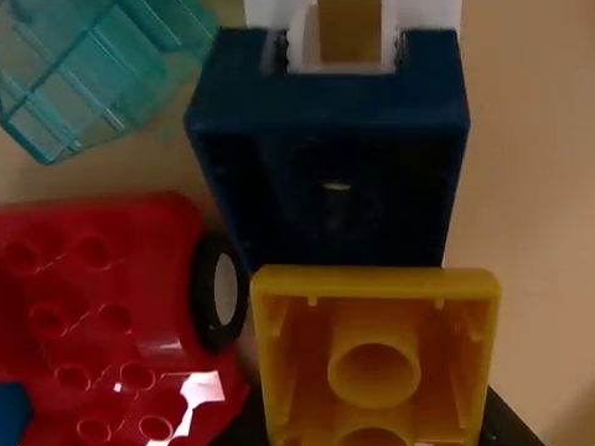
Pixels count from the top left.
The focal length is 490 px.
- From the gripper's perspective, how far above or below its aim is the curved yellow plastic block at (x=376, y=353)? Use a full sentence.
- In the wrist view, the vertical jog that puts the tool tip in line with the curved yellow plastic block at (x=376, y=353) is 2.5 cm up.
